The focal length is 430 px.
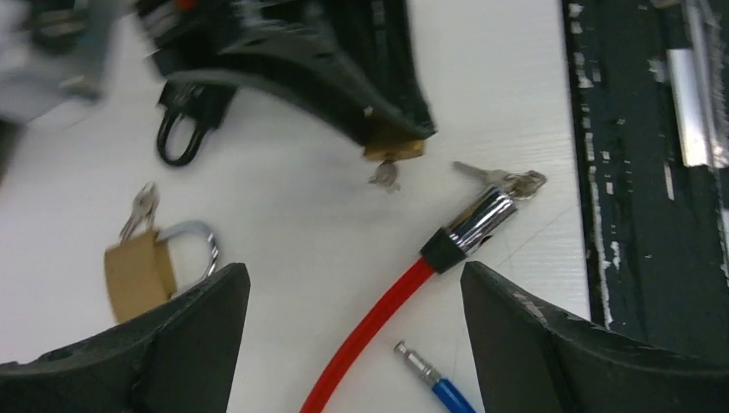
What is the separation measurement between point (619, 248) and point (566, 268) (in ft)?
0.099

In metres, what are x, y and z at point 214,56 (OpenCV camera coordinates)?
(-0.061, -0.061, 0.175)

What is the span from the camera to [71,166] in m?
0.383

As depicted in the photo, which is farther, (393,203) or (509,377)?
(393,203)

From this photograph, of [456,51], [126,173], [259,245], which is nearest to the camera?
[456,51]

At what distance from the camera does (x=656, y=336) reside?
8.90 inches

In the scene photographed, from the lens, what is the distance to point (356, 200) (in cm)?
29.3

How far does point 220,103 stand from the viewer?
0.327 metres

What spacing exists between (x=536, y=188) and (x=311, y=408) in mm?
189

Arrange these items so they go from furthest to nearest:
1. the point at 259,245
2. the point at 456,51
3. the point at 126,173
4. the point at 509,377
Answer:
the point at 126,173 > the point at 259,245 > the point at 456,51 > the point at 509,377

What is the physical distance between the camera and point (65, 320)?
0.356 m

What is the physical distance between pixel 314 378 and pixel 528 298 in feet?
0.688

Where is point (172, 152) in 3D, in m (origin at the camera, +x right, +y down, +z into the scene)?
(-0.156, -0.044, 0.346)

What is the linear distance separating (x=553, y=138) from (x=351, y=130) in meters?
0.125

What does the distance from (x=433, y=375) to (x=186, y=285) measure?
7.73 inches

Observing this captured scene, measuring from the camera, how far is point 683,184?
235 mm

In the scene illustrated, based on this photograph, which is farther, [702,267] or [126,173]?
[126,173]

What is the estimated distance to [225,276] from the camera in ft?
0.416

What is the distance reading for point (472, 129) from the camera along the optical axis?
0.277 meters

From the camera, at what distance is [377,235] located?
0.934ft

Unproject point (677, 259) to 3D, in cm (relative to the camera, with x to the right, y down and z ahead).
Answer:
(16.9, 2.9, 22.9)

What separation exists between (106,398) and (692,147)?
0.942 ft
